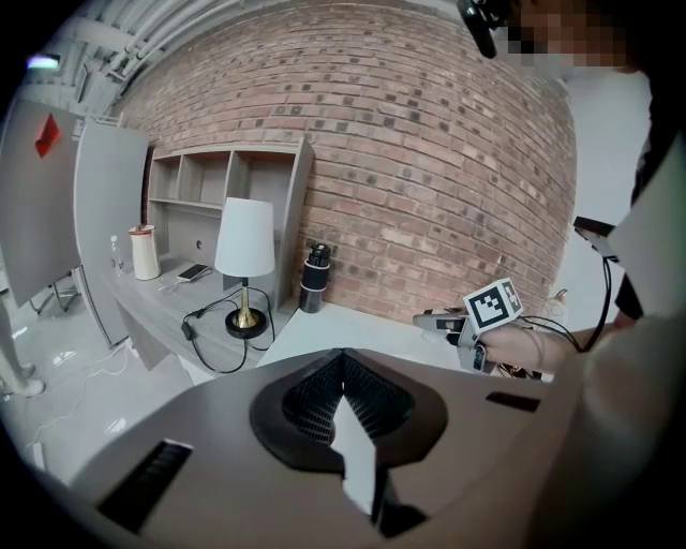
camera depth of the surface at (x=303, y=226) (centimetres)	61.6
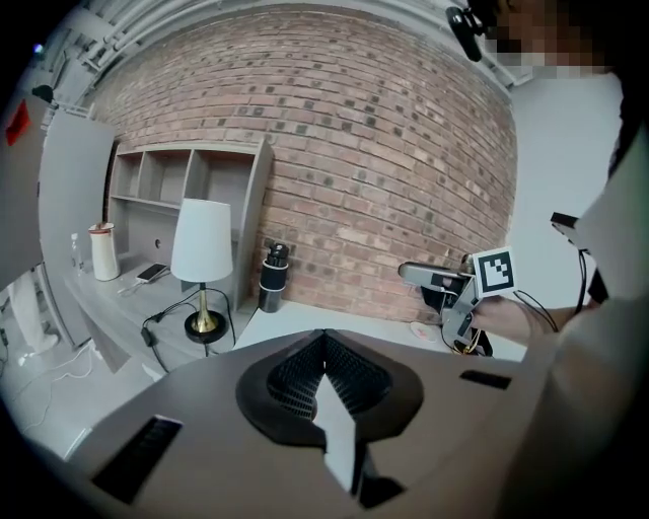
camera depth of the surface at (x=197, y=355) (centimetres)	29.4
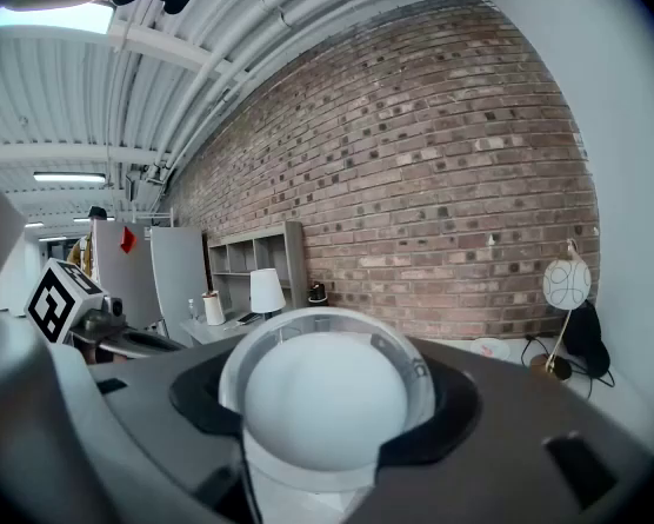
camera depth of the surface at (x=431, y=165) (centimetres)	59.0
